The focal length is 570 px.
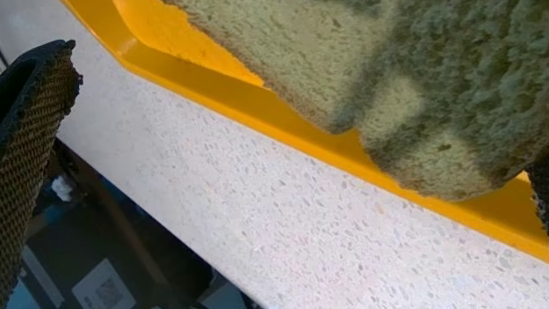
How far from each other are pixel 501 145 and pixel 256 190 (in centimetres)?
20.2

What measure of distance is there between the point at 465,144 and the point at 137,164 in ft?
1.23

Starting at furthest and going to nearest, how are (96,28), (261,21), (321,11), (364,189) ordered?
1. (96,28)
2. (364,189)
3. (261,21)
4. (321,11)

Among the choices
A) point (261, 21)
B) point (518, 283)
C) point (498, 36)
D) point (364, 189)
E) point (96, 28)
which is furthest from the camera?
point (96, 28)

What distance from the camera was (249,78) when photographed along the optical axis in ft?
0.75

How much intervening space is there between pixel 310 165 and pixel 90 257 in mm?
762

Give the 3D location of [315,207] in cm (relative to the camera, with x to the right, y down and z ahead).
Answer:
(1.7, 2.3, 25.3)

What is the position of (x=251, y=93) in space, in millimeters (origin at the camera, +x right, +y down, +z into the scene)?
(-10, -25, 227)

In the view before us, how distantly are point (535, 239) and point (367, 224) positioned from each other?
91mm

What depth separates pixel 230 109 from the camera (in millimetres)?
229

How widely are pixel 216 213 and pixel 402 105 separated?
0.864ft

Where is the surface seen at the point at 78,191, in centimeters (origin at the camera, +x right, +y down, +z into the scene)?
(-34.8, 6.5, 98.6)

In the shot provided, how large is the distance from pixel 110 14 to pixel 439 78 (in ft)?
0.77

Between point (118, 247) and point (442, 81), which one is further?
point (118, 247)

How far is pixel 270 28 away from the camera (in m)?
0.14

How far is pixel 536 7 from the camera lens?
0.08 m

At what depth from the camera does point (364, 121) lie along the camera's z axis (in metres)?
0.13

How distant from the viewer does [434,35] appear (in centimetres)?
9.9

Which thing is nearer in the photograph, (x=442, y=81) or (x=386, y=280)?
(x=442, y=81)

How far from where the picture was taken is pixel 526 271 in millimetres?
173

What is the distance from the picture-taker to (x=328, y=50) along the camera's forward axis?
4.85 inches

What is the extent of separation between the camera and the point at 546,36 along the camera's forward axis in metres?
0.08

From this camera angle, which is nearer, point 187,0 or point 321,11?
point 321,11
